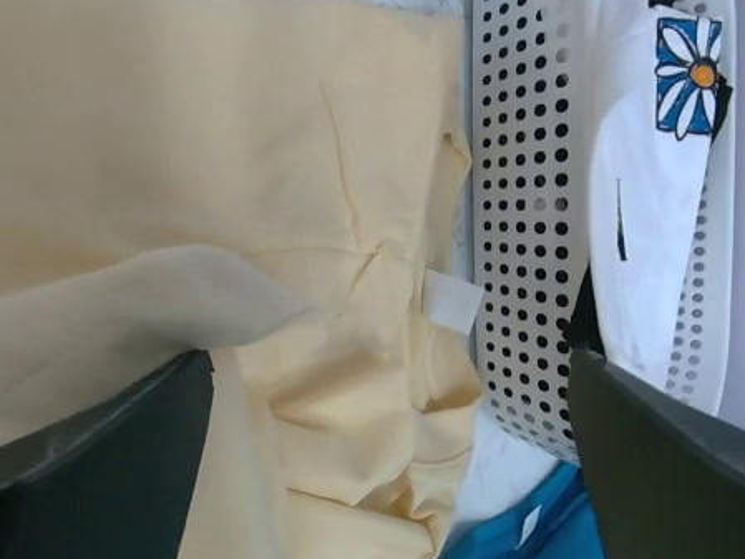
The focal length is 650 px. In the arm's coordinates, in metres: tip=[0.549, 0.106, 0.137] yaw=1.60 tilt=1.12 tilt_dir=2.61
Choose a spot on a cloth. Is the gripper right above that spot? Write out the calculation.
Cloth: pixel (68, 125)
Going straight down, the gripper lands at: (143, 336)
Error right in the picture ≈ -0.027 m
Error up in the picture ≈ 0.069 m
Picture right, in the arm's axes = (cos(yaw), sin(yaw)) = (cos(1.60), sin(1.60)) = (-0.029, 1.000)
Picture up, in the arm's axes = (-sin(yaw), cos(yaw)) = (-1.000, -0.029)
Move = error right × picture right + error up × picture up = -0.027 × (-0.029, 1.000) + 0.069 × (-1.000, -0.029) = (-0.068, -0.029) m
New position = tip + move = (0.549, 0.106) + (-0.068, -0.029) = (0.481, 0.077) m
Length of the move = √((-0.068)² + (-0.029)²) = 0.074 m
Lined up (within 0.02 m)? 0.074 ≥ 0.02, so no
